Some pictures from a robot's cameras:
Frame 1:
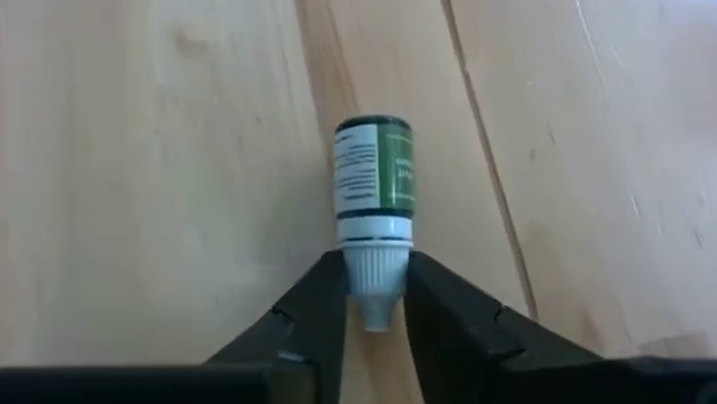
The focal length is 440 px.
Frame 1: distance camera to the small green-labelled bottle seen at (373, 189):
3.9 inches.
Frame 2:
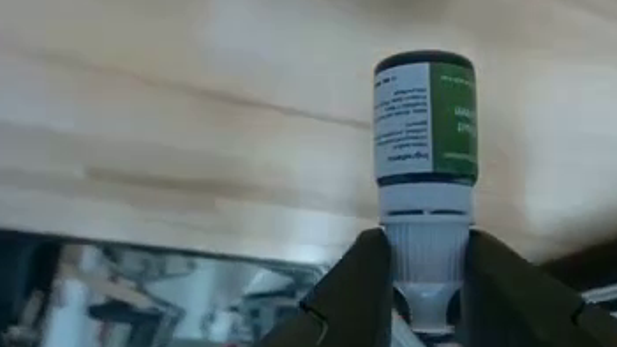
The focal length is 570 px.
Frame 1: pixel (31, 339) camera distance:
4.2 inches.
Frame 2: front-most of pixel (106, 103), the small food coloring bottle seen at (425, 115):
The small food coloring bottle seen at (425, 115).
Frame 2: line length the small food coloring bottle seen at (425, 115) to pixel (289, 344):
1.8 inches.
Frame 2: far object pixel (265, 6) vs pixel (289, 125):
Pixel (289, 125).
